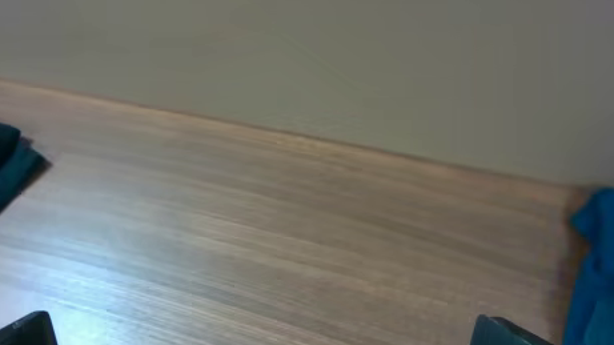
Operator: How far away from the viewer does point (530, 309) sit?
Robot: 43.1 centimeters
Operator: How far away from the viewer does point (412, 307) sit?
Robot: 43.4 centimeters
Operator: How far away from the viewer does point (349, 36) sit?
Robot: 40.9 centimeters
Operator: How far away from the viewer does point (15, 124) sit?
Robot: 58.0 centimeters
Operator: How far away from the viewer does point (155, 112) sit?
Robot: 58.5 centimeters
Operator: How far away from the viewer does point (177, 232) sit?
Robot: 48.3 centimeters
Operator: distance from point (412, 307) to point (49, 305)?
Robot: 37.8 centimeters
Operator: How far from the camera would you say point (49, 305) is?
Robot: 43.7 centimeters
